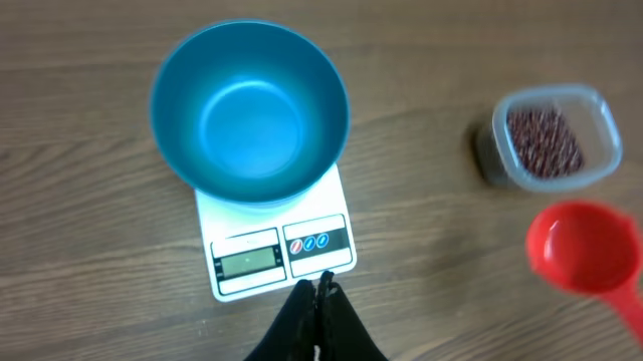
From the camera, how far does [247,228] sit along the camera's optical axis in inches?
13.06

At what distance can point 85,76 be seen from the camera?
0.354 meters

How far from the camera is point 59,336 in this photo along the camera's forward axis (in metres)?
0.299

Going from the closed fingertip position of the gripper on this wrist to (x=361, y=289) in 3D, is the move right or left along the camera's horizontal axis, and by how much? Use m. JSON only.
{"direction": "right", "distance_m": 0.044}

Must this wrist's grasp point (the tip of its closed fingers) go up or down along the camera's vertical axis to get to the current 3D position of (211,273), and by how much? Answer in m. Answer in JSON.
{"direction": "down", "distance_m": 0.057}

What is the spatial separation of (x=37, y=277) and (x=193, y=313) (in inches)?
5.79

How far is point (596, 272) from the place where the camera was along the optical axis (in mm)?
222

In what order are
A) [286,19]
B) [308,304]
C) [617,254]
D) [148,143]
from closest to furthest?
1. [308,304]
2. [617,254]
3. [148,143]
4. [286,19]

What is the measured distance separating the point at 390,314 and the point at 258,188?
20.4 centimetres

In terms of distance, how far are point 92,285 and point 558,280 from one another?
402 mm

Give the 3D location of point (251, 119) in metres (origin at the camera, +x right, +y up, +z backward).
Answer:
(-0.074, 0.064, -0.340)

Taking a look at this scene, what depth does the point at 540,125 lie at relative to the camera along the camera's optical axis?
41.6 cm

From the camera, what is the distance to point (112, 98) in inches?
13.94

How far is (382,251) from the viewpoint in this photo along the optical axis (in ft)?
1.245

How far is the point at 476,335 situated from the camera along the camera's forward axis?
0.381m

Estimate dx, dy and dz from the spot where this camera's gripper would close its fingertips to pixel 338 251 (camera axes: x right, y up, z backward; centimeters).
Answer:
(1.7, -4.1, -25.6)

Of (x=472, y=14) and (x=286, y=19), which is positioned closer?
(x=286, y=19)

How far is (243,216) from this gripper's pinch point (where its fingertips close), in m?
0.250

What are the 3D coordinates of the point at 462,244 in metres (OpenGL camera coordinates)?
(0.173, -0.078, -0.402)

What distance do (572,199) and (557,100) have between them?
14.3cm

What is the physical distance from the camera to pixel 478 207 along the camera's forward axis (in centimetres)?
41.8

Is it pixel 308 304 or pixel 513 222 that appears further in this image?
pixel 513 222

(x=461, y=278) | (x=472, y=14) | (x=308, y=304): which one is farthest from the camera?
(x=472, y=14)

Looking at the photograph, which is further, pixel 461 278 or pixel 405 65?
pixel 405 65

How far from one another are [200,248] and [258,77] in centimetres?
18.8

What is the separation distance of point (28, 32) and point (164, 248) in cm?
27.9

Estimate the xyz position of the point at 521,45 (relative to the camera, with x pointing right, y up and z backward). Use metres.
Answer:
(0.304, 0.208, -0.493)
